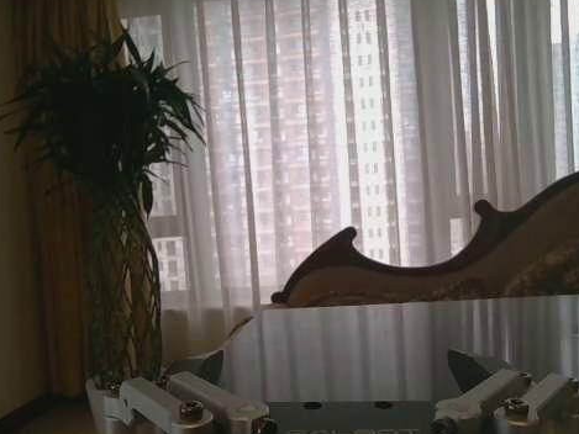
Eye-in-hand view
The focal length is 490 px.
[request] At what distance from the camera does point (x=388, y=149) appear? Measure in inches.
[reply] It's roughly 102 inches from the lens.
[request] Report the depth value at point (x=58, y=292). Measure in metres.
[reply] I'd estimate 2.60 metres.
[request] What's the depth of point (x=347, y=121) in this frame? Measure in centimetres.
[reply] I'd estimate 261 centimetres.
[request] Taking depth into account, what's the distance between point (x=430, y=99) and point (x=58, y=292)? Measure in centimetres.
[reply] Approximately 221 centimetres.
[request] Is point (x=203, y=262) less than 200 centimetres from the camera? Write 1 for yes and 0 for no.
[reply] 0
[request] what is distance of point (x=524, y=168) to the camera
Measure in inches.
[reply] About 99 inches from the camera.
